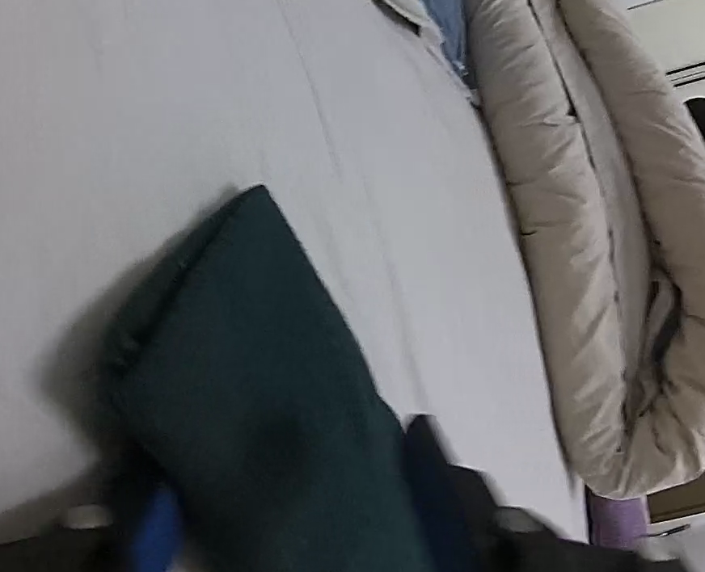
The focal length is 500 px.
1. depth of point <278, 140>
approximately 7.6 inches
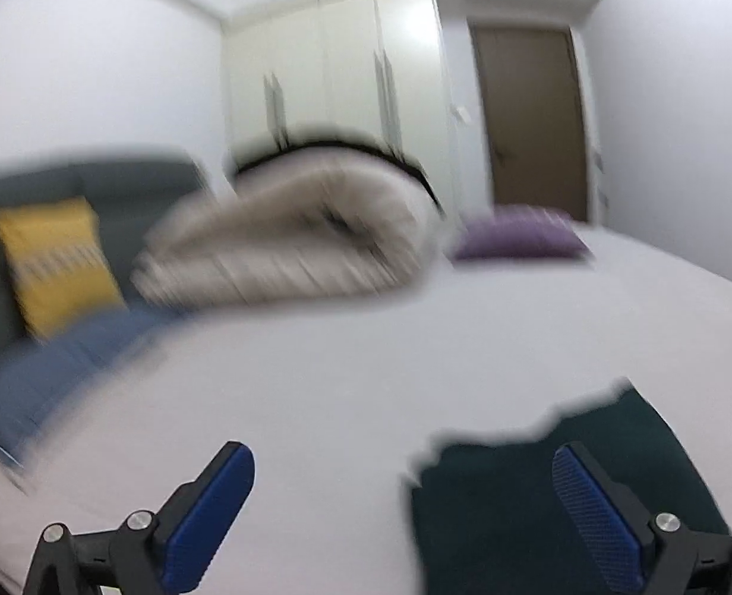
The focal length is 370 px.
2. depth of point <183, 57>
approximately 81.4 inches
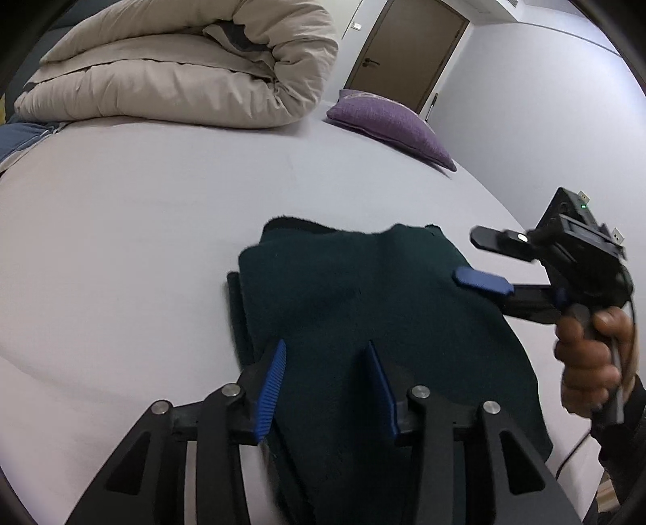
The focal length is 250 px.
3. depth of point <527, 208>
approximately 47.7 inches
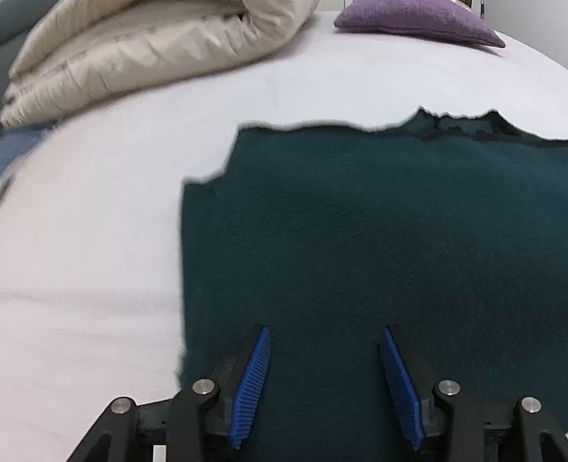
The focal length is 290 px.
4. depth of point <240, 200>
approximately 7.2 inches
